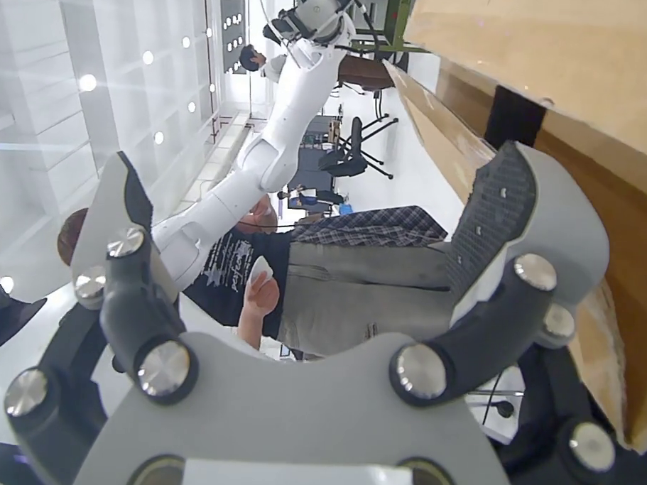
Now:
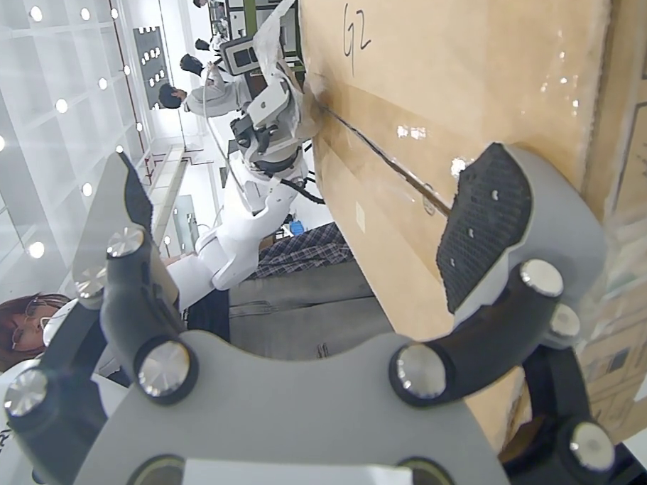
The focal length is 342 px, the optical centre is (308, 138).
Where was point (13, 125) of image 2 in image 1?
[105, 68]
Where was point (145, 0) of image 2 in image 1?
out of view
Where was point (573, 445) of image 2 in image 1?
on the gripper
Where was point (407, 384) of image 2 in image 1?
on the gripper
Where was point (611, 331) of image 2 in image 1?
out of view
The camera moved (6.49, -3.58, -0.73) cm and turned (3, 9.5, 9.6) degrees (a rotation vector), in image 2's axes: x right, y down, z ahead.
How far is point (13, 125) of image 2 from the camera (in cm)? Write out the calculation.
In image 1: (105, 68)
Lens distortion: too large to triangulate
Estimated depth ≈ 413.5 cm
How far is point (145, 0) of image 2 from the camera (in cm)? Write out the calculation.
In image 1: out of view, so can't triangulate
Estimated depth ≈ 573.7 cm
